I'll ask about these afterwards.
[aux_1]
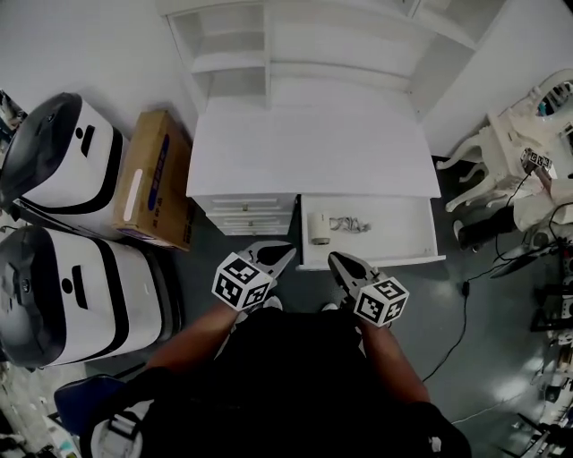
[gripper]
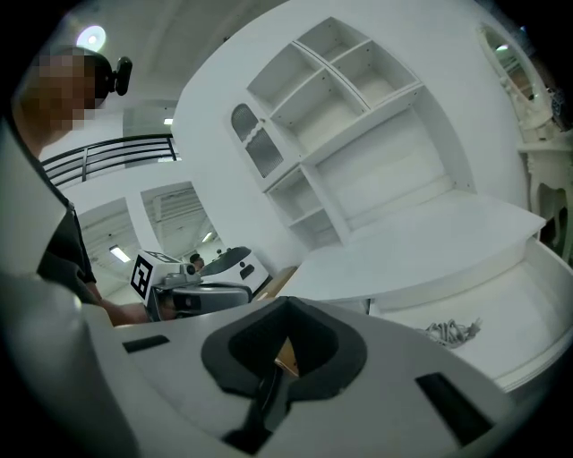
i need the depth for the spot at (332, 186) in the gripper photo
Measured from the camera, the spot at (332, 186) in the gripper photo is 82.6 cm away.
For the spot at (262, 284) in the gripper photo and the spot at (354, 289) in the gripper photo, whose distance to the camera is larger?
Between the spot at (354, 289) in the gripper photo and the spot at (262, 284) in the gripper photo, the one that lies farther from the camera is the spot at (262, 284) in the gripper photo.
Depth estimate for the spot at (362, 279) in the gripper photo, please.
The distance between the lens and the spot at (362, 279) in the gripper photo is 39.6 cm.
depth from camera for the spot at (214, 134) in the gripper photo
Relative to the camera, the spot at (214, 134) in the gripper photo sits at a depth of 118.0 cm.
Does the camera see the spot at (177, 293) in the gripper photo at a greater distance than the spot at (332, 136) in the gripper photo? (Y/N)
N.
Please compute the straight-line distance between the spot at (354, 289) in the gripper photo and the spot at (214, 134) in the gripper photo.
Straight-line distance, the spot at (354, 289) in the gripper photo to the spot at (214, 134) in the gripper photo: 176.8 cm.
